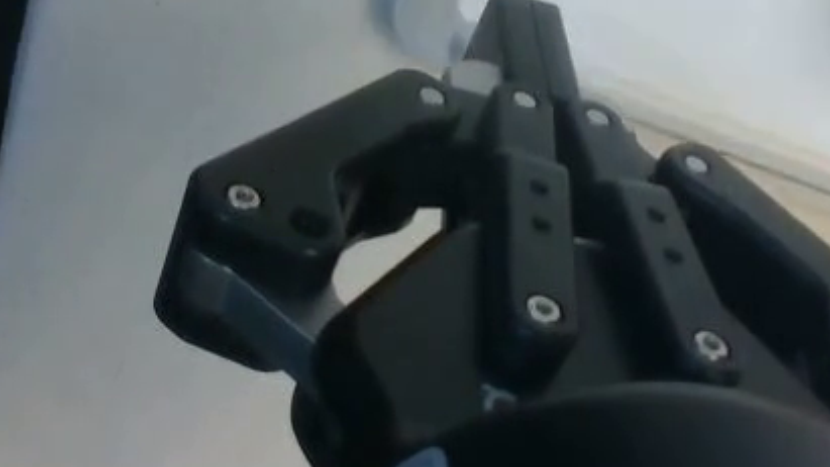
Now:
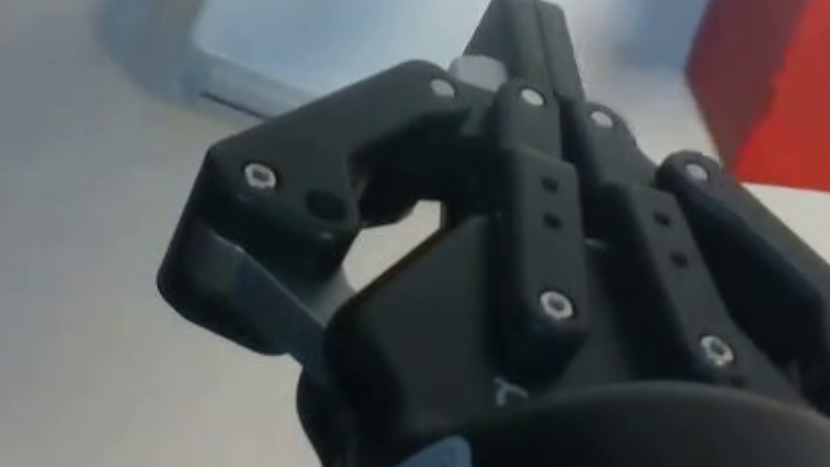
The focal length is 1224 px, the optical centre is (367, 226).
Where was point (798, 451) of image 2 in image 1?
on the gripper
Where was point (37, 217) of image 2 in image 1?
hidden
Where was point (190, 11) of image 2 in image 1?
out of view
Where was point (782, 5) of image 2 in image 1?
out of view
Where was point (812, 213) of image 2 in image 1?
out of view
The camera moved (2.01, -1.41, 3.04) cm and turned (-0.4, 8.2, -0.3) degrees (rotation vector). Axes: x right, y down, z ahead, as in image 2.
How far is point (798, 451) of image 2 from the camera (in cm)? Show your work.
In image 1: it moves with the camera, so can't triangulate
Estimated depth ≈ 12.0 cm
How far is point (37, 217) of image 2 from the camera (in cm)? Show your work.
In image 1: hidden, so can't triangulate
Estimated depth ≈ 35.2 cm
